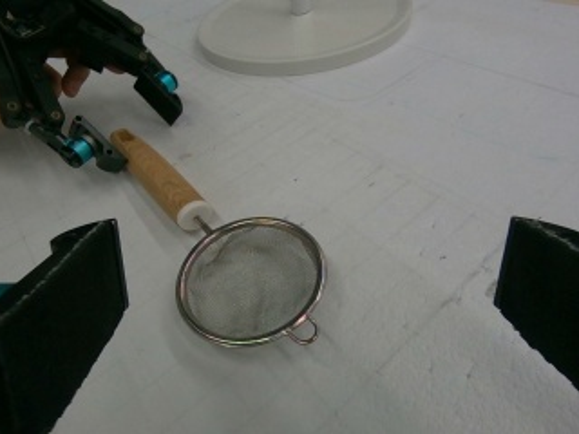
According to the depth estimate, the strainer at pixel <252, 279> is 0.192 m from the camera.
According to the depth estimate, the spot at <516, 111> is 0.257 m from the camera.
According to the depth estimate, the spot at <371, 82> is 0.301 m from the camera.
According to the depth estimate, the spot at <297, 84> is 0.314 m from the camera.
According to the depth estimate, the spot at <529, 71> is 0.285 m from the camera.
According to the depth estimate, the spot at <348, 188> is 0.227 m from the camera.
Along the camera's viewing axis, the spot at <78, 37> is 0.253 m out.
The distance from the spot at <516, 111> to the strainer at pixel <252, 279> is 0.200 m.
